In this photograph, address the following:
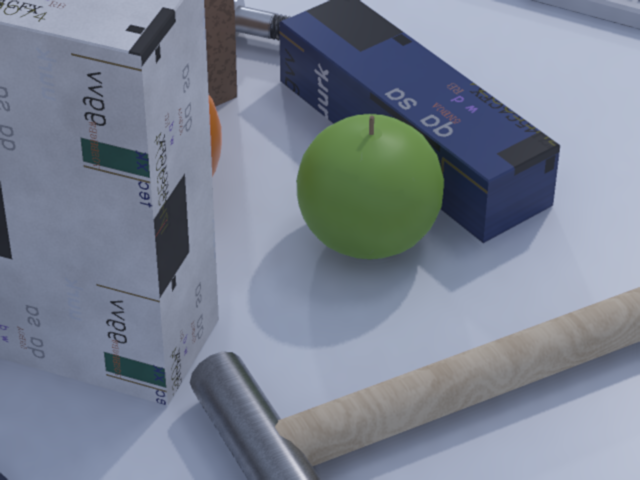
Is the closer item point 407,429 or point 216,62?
point 407,429

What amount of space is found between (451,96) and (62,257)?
25.0cm

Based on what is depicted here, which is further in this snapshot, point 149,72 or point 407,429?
point 407,429

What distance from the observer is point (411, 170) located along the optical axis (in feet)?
2.839

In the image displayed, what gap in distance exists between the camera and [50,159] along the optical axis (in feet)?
2.464

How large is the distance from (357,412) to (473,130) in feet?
0.627

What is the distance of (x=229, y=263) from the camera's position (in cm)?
90.3

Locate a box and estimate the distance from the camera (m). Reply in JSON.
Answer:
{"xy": [428, 98], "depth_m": 0.936}

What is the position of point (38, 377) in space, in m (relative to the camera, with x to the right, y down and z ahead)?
(-0.133, 0.065, 0.843)

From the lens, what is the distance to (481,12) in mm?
1069

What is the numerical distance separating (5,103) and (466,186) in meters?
0.264

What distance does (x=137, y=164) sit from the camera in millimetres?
734

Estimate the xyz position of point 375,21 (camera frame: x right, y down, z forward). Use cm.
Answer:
(3.1, -12.1, 98.8)

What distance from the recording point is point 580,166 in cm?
96.2

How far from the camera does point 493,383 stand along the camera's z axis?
0.817 meters

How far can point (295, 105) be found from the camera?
100.1 cm

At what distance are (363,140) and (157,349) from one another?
0.150 metres

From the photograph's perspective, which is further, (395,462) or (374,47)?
(374,47)
